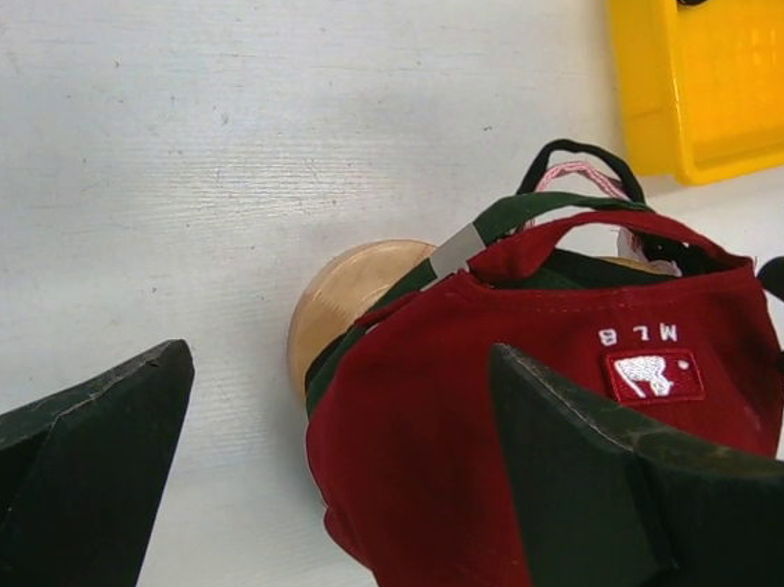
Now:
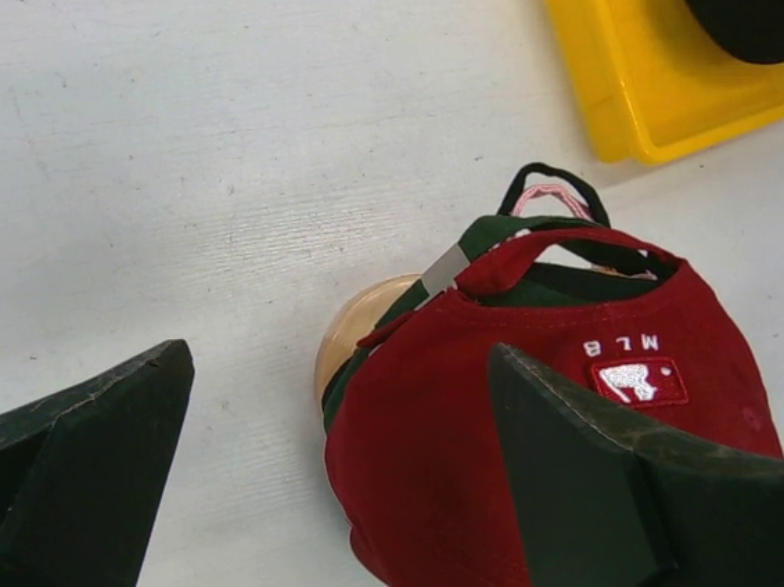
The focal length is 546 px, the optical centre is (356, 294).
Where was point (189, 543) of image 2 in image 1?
hidden
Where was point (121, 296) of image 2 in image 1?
[89, 219]
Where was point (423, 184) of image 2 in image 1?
[427, 146]
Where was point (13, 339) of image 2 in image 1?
out of view
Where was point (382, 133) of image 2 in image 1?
[394, 85]
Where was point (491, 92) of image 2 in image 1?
[510, 60]
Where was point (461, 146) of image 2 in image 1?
[473, 112]
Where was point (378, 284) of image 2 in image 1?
[368, 244]
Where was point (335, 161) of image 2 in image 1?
[341, 106]
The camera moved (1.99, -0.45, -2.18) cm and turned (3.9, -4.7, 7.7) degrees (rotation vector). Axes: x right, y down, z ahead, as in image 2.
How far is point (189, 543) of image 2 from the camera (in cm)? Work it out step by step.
In image 1: hidden, so can't triangulate
Depth ~ 36.9 cm
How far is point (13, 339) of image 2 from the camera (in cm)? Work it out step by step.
In image 1: out of view, so can't triangulate
Depth ~ 34.7 cm
